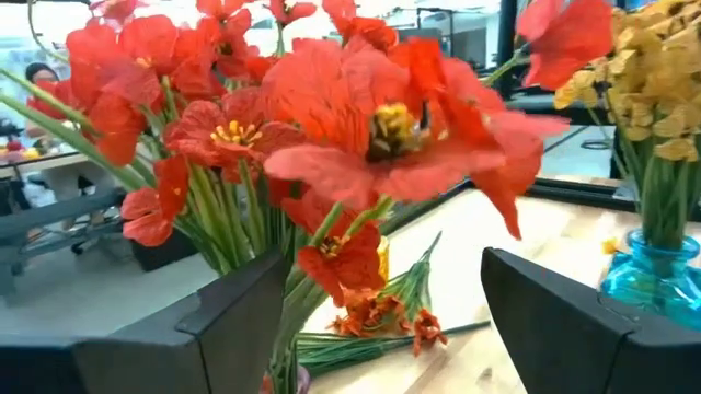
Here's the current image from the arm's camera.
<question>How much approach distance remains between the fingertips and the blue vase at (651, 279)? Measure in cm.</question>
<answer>15.2 centimetres.</answer>
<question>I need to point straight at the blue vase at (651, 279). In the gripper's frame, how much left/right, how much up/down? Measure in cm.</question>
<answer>It's 23.3 centimetres right and 10.4 centimetres down in the gripper's frame.</answer>
